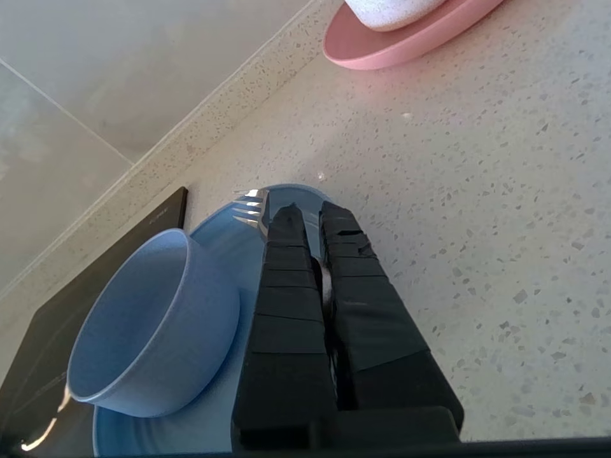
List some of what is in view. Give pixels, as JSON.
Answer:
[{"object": "pink plate", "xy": [401, 45]}, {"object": "silver fork", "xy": [250, 205]}, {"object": "small pale-blue bowl", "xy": [147, 324]}, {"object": "black slab", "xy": [125, 250]}, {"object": "white speckled bowl", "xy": [389, 4]}, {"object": "wider pale-blue plate", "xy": [230, 241]}]

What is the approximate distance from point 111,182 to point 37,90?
0.433ft

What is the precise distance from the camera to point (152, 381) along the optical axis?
0.679 feet

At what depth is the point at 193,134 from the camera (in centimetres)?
48.9

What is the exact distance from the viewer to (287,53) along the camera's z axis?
0.450m

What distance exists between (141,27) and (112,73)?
0.062 meters

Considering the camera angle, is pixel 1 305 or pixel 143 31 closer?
pixel 143 31

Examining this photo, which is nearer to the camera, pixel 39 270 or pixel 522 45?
pixel 522 45

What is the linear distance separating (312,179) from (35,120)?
368 millimetres

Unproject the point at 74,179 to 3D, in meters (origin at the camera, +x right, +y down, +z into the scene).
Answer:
(-0.299, -0.064, 0.514)

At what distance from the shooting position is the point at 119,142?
49.5 cm

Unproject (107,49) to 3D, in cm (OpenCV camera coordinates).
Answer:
(-21.5, -19.4, 43.2)

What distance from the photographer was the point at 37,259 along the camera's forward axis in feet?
1.876

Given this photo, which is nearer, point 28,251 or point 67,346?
point 67,346

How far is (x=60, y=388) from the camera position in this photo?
1.155ft

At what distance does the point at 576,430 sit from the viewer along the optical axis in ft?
0.403

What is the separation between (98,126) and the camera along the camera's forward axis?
0.479 metres

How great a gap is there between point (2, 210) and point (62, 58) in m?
0.233
